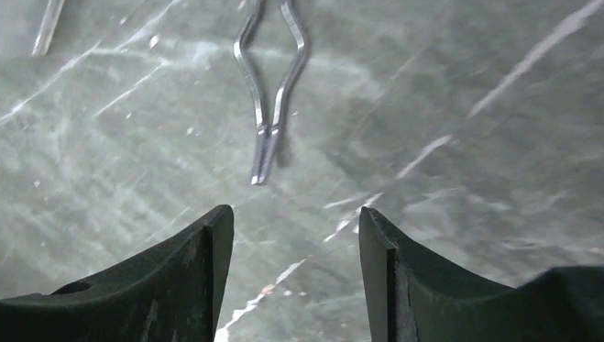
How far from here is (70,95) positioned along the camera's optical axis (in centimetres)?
22.9

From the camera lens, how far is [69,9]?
0.698 ft

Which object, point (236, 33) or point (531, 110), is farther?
point (236, 33)

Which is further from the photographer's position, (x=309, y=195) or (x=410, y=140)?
(x=309, y=195)

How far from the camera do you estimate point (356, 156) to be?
0.193 metres

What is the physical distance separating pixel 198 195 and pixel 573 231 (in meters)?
0.188

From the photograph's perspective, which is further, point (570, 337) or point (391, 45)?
point (391, 45)

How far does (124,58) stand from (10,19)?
7.0cm

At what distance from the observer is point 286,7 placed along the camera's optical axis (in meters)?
0.181

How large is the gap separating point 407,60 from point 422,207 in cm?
7.0

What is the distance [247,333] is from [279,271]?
0.168ft

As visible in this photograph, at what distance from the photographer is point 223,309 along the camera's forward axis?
245 millimetres

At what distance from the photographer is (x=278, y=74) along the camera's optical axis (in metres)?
0.192

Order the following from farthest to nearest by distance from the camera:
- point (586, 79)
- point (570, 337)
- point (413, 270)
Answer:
point (586, 79), point (413, 270), point (570, 337)

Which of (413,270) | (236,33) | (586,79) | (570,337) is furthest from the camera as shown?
(236,33)

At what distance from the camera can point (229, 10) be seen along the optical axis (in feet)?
0.620

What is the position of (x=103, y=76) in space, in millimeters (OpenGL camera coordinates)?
(-109, 52, -219)

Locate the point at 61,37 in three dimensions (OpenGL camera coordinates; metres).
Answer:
(-0.132, 0.074, -0.219)

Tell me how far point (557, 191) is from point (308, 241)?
121mm

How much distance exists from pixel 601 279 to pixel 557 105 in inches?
6.14

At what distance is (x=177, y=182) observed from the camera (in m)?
0.227

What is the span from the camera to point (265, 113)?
199mm

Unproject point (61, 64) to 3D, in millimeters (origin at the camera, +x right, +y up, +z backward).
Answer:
(-135, 60, -225)
